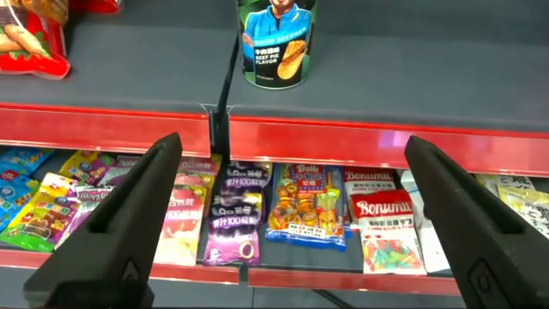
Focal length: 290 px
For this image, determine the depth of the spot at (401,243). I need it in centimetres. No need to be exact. 58
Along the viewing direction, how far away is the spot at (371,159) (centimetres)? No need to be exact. 25
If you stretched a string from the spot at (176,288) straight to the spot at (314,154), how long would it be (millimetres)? 825
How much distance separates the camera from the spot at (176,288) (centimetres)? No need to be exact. 88
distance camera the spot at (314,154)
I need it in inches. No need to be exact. 10
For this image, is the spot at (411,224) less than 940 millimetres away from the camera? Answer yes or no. yes
